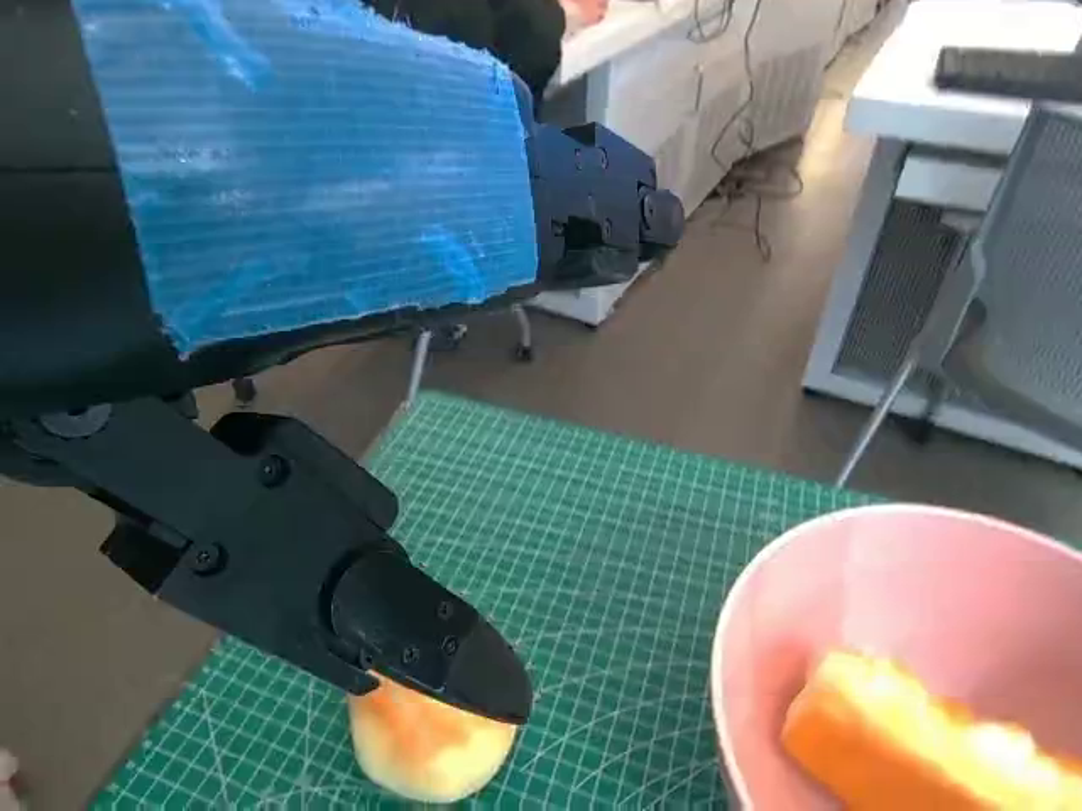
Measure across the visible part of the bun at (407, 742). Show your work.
Real size ≈ 6.5 cm
Opposite edges: (349, 721), (494, 774)
Apparent size = √((494 − 349)² + (774 − 721)²) = 154 px
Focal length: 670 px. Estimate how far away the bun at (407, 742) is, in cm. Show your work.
Distance = focal length × real size / apparent size = 670 × 6.5 / 154 = 28.3 cm
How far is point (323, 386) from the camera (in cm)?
165.5
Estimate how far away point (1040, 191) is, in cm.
78.4
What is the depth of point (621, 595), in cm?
36.9
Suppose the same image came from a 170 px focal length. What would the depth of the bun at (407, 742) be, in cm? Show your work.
Distance = focal length × real size / apparent size = 170 × 6.5 / 154 = 7.2 cm
